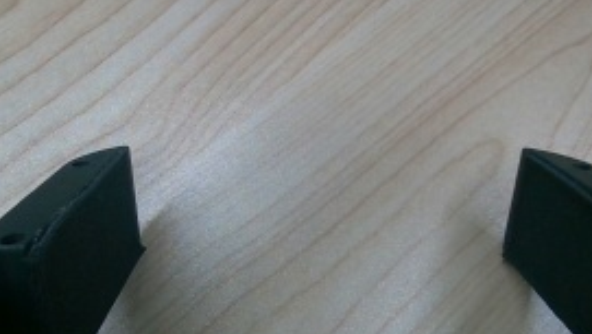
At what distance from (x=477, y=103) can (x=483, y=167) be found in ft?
0.058

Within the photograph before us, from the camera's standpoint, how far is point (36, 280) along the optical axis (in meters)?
0.060

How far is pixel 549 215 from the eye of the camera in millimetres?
82

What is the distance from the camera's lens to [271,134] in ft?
0.378

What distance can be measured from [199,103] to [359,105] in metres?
0.040

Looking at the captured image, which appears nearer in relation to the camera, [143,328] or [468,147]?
[143,328]

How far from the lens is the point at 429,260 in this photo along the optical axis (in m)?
0.103

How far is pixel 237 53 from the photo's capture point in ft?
0.413

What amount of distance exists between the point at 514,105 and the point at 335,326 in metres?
0.071

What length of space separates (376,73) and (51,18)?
0.091 metres

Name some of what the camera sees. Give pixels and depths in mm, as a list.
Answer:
- table (313,40): 128 mm

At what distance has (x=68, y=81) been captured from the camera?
0.121 meters

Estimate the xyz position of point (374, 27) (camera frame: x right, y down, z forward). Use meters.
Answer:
(0.021, -0.038, 0.131)

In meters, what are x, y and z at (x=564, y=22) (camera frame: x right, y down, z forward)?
(0.075, -0.040, 0.133)

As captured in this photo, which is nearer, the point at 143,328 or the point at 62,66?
the point at 143,328

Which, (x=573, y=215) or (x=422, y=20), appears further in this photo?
(x=422, y=20)

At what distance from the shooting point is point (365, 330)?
0.096m

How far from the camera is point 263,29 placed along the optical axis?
0.130 meters
